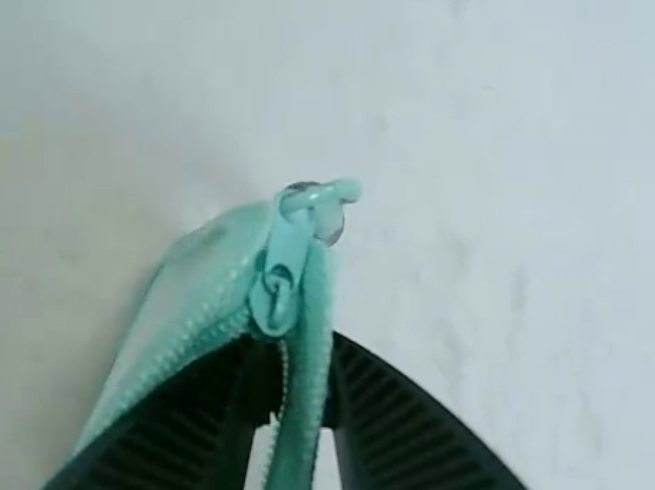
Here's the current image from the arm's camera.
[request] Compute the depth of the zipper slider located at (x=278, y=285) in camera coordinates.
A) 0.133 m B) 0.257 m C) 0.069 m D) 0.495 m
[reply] A)
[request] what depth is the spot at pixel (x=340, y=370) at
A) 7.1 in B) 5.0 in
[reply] B)
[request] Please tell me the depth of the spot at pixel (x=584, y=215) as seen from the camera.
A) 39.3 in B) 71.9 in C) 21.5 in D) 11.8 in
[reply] D)
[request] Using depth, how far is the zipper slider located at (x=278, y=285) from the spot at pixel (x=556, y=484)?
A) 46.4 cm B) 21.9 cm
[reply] B)
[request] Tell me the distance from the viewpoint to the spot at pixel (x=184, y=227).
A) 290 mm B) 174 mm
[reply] A)
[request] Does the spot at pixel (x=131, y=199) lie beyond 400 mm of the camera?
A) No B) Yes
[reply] A)
